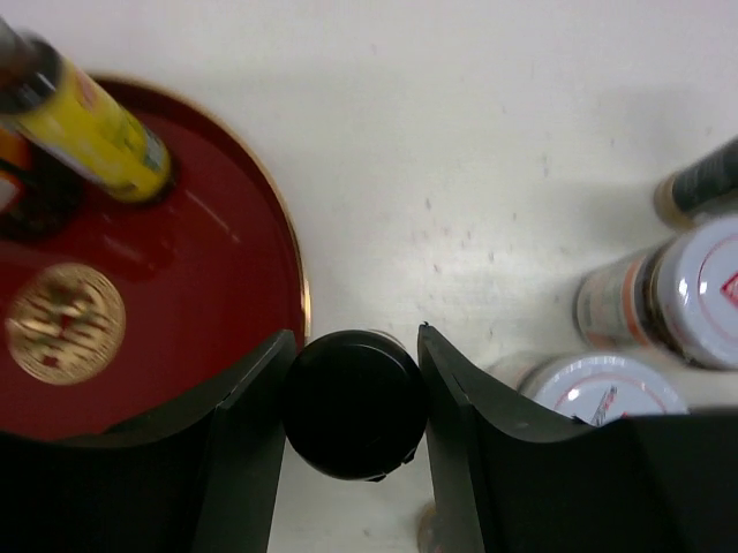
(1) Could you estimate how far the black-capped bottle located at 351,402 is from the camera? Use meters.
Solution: The black-capped bottle located at 351,402 is at a depth of 0.120 meters.
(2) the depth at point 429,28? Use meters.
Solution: The range from the camera to point 429,28 is 0.298 meters.
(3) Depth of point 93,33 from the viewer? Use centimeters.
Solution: The distance between the lens and point 93,33 is 30.4 centimeters.
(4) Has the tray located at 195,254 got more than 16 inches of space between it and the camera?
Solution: No
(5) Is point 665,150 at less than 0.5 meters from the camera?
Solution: Yes
